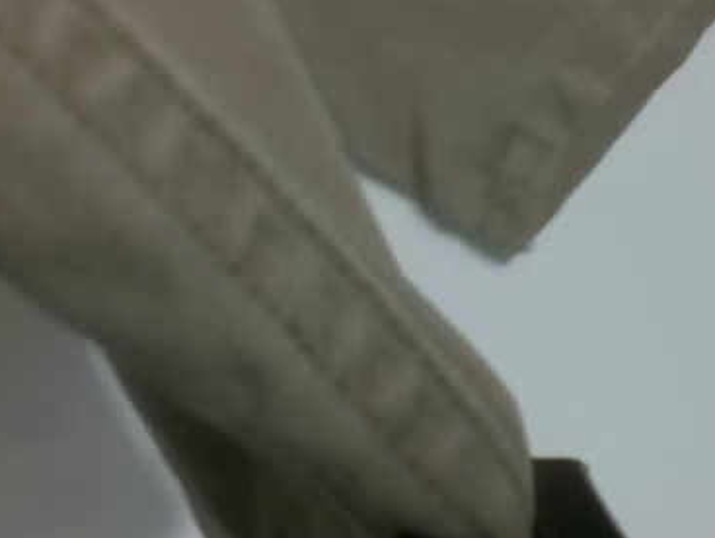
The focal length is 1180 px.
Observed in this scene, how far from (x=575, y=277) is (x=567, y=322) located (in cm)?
1.7

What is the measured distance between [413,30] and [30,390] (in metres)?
0.147

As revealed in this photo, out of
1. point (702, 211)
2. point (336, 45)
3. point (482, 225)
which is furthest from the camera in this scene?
point (702, 211)

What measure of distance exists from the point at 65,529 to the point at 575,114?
199 mm

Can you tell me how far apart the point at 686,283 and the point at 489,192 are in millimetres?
116

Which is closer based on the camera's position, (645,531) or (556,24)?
(556,24)

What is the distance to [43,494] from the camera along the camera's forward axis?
0.354 metres

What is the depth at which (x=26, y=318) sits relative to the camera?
0.333 m

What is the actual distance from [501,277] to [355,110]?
0.302ft

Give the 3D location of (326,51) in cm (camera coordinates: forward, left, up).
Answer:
(33.4, 0.9, 6.1)

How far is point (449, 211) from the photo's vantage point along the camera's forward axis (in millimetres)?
374

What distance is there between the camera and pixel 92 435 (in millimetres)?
354

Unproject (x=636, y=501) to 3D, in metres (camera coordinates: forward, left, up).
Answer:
(0.473, -0.112, -0.094)

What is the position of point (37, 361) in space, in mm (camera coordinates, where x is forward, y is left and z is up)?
(339, 87, -25)

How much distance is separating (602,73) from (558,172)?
0.115ft

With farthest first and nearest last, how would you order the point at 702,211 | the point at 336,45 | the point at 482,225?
the point at 702,211
the point at 482,225
the point at 336,45

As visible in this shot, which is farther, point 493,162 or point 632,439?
point 632,439

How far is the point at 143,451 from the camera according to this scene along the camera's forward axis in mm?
363

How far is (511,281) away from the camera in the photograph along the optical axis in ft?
1.334

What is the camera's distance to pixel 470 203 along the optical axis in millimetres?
370

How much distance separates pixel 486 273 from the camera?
400 mm

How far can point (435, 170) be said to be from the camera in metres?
0.360

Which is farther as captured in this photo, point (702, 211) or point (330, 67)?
point (702, 211)
